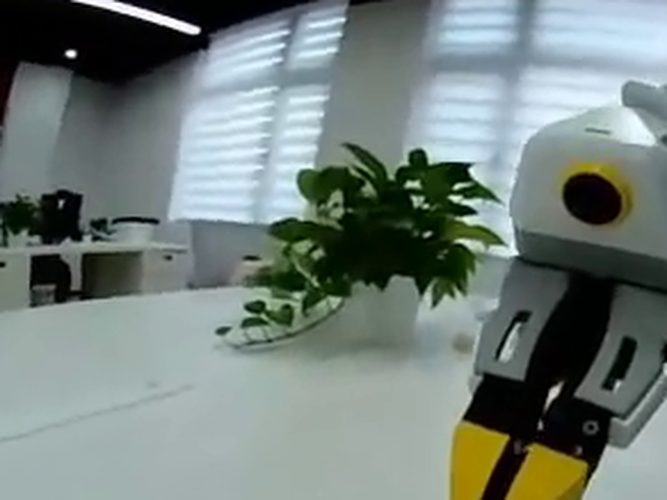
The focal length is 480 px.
Q1. Where along the depth axis is point x=65, y=291, counting from the camera in cm? Tell me briefly.
A1. The depth of point x=65, y=291 is 358.6 cm.

Q2. How much further from the camera does point x=460, y=371 appear to be than point x=113, y=492 in cm? Tell me briefly.
A2. Relative to the camera, point x=460, y=371 is deeper than point x=113, y=492 by 43.9 cm.

Q3. what is distance of point x=547, y=37 to the camera
In cm, please. Tell me briefly.
A3. Point x=547, y=37 lies at roughly 248.2 cm from the camera.

Q4. How far from the camera would you say point x=227, y=229 is in cm? Tell me briefly.
A4. Point x=227, y=229 has a depth from the camera of 188.5 cm.

Q5. Point x=272, y=393 is how far from the camera in cm? Tell me briefly.
A5. In camera coordinates, point x=272, y=393 has a depth of 54.6 cm.

Q6. How far is point x=613, y=156 from where the picture was taken in cm? Tell me briefly.
A6. The estimated depth of point x=613, y=156 from the camera is 14.3 cm.

